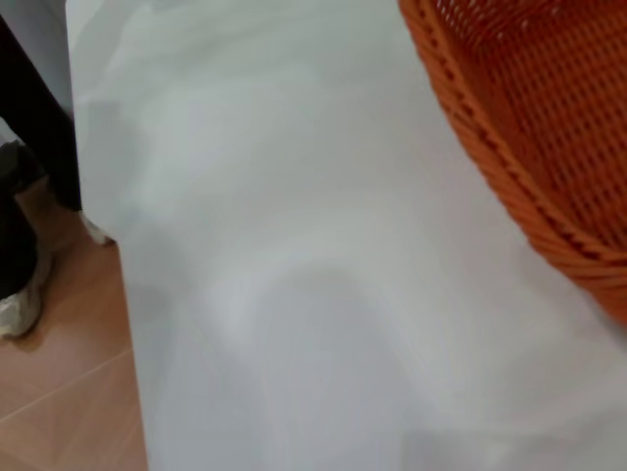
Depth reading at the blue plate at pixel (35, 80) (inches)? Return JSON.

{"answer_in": null}

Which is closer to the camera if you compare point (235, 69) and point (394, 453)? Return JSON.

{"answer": "point (394, 453)"}

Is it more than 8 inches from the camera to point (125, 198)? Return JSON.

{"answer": true}

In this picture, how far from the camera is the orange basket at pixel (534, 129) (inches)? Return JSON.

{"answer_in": 14.9}

